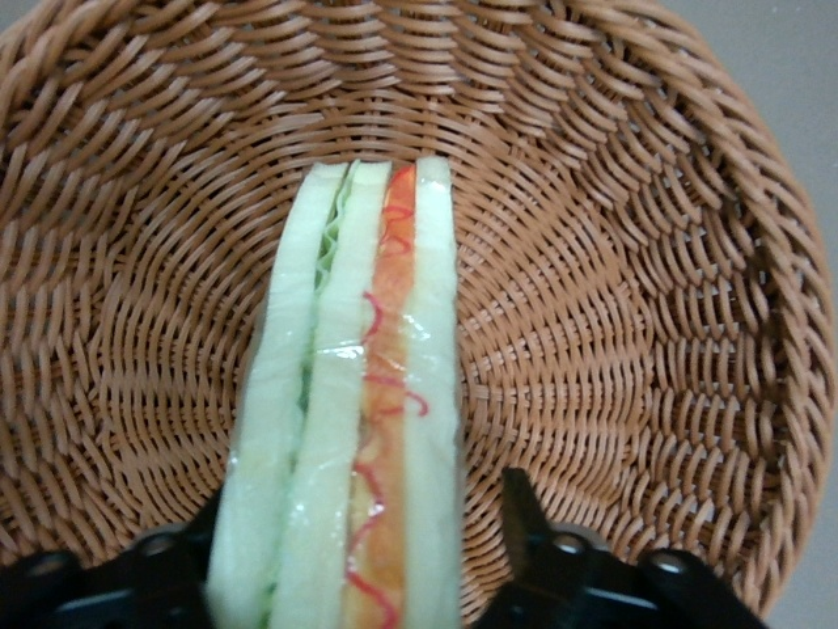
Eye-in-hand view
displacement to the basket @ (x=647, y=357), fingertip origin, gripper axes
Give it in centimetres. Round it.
10 centimeters right; 3 centimeters up; 4 centimeters forward.
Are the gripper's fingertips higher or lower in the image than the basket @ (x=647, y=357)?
Lower.
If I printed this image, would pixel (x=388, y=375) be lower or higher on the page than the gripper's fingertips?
Higher.
